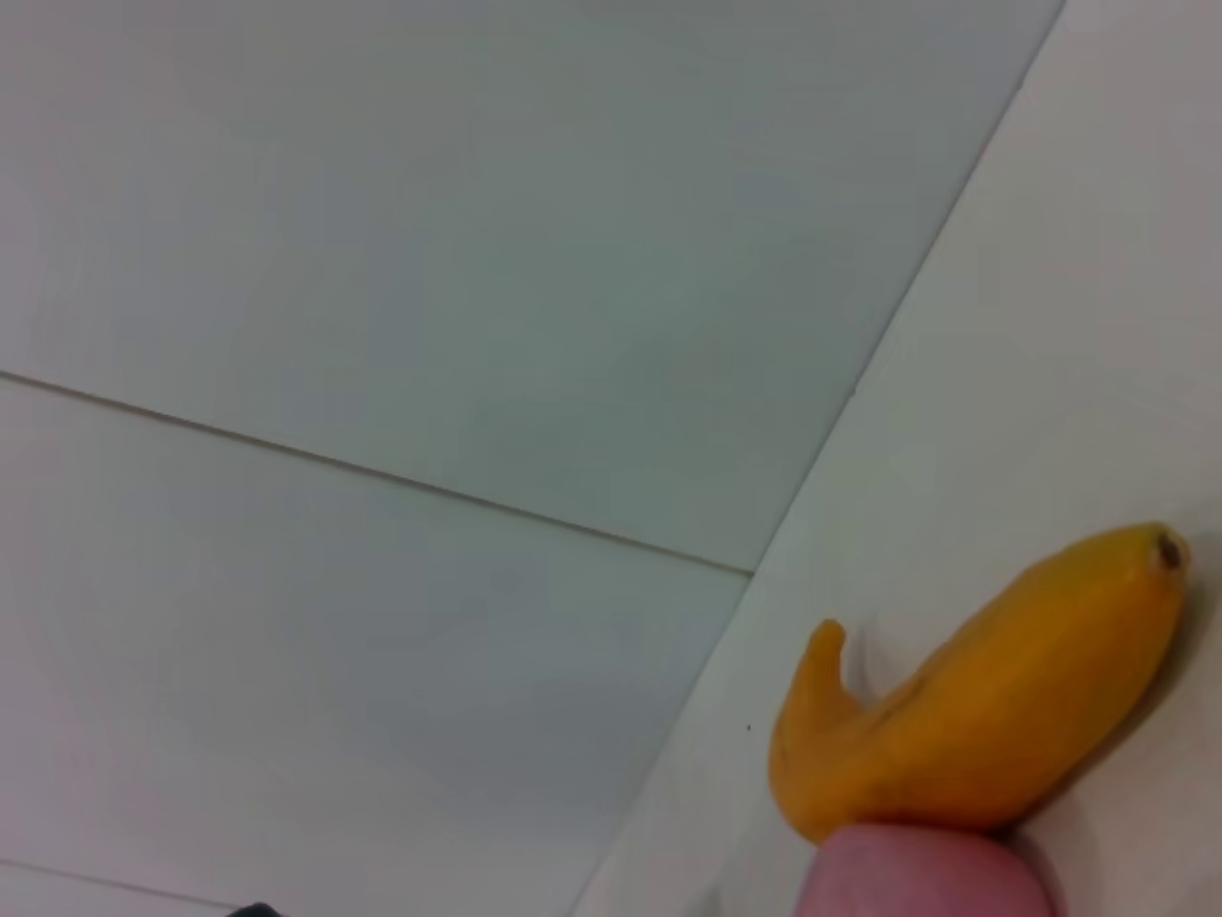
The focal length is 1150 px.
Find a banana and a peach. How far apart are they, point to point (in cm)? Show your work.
Banana: pixel (993, 688), depth ≈ 26.2 cm
Peach: pixel (928, 875), depth ≈ 26.6 cm
Difference across the image ≈ 4.6 cm
Depth difference = 26.6 − 26.2 = 0.4 cm
Straight-line distance = √(difference across the image² + depth difference²) = √(4.6² + 0.4²) = 4.6 cm
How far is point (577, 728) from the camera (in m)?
0.637
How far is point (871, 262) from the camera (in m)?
0.451
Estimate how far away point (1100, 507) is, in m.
0.287
